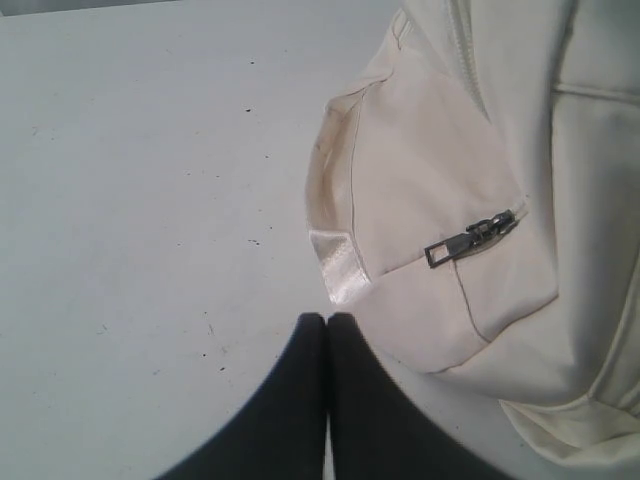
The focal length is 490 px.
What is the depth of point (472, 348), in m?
0.182
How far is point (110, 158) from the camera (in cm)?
37.0
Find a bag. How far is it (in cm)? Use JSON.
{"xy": [474, 180], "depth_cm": 21.5}
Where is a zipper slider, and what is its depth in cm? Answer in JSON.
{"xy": [465, 244], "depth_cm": 19.9}
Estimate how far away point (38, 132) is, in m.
0.405
